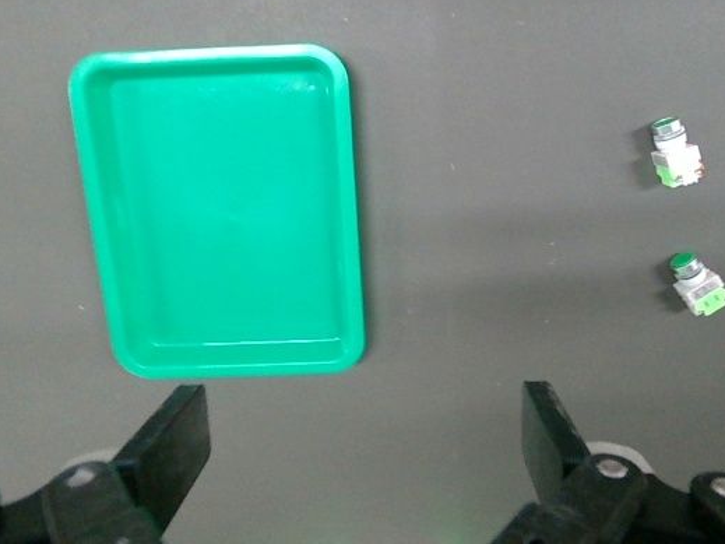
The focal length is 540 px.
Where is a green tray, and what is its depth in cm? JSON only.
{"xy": [215, 151], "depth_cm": 54.4}
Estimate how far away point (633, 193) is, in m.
0.553
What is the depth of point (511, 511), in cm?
63.6
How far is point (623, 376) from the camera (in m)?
0.598
